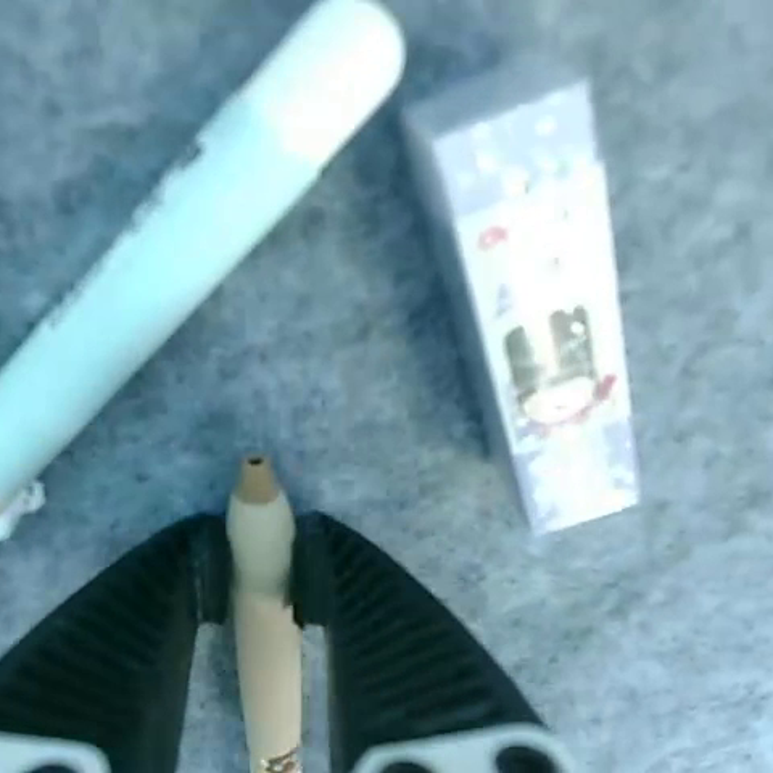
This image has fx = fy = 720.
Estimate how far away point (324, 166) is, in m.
0.078
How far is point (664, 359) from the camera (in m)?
0.108
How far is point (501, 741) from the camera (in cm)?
7.7
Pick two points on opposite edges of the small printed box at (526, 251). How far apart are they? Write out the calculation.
Actual size ≈ 6.1 cm
Edge pixels: (488, 73), (585, 520)
Size in the image = √((585 - 488)² + (520 - 73)²) = 457 px
